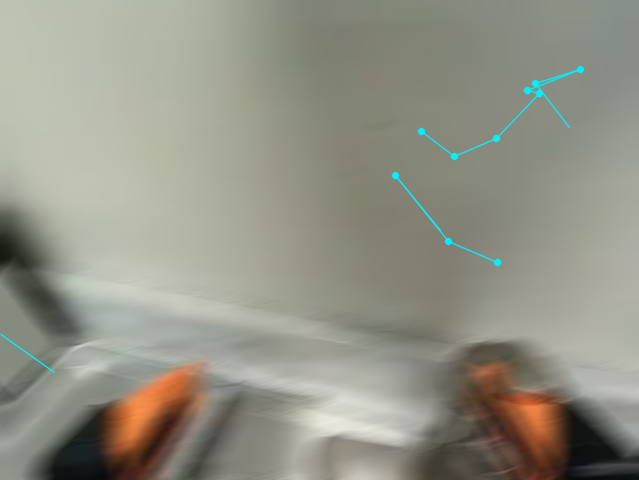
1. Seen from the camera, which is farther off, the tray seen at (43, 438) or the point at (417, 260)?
the tray seen at (43, 438)
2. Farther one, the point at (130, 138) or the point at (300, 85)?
the point at (130, 138)
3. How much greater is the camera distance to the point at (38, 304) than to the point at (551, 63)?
256 millimetres
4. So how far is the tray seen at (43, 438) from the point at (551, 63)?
575 millimetres
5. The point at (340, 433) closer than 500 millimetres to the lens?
yes
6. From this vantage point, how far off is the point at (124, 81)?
302 millimetres
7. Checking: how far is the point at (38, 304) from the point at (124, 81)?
350 millimetres
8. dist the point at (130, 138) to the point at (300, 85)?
167 millimetres
